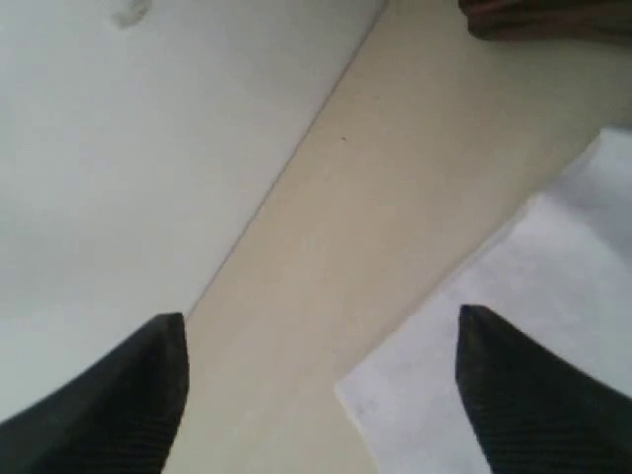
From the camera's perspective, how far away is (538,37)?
0.677 feet

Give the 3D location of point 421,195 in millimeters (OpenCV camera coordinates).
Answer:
(54, -10, 245)

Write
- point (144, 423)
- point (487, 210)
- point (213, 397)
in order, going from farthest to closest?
point (213, 397) → point (487, 210) → point (144, 423)

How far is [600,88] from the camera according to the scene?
0.673 ft

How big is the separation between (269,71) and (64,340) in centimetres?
18.0

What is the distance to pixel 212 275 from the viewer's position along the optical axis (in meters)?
0.308

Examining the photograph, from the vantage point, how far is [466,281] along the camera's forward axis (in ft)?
0.715

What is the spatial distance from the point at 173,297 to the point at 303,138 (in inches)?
4.92

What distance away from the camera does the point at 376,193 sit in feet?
0.861

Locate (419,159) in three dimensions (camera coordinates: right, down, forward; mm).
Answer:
(54, -29, 252)

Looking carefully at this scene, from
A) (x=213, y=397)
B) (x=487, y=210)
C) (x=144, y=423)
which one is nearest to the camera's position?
(x=144, y=423)

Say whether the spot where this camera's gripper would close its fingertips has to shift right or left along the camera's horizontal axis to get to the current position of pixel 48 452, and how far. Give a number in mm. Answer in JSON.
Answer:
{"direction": "left", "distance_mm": 36}

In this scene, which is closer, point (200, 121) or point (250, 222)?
point (200, 121)

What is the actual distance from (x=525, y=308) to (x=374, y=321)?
71 millimetres

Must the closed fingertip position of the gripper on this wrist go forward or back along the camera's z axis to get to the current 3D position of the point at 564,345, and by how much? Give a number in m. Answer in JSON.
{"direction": "forward", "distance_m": 0.068}

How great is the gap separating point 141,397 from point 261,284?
0.666 ft

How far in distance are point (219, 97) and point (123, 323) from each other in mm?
142

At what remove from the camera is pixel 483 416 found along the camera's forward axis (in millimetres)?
104

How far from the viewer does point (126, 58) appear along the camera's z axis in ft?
0.681

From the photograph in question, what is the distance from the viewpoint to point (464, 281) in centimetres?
21.9

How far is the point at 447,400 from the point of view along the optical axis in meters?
0.208

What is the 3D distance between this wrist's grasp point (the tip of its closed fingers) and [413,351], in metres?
0.117

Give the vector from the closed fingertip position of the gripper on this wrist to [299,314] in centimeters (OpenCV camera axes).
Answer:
(-1.0, 2.4, 15.1)

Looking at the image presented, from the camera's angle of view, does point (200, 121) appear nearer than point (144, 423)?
No

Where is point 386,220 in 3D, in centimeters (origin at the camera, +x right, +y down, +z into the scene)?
(3.8, 0.3, 25.3)

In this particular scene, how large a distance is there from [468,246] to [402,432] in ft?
0.287
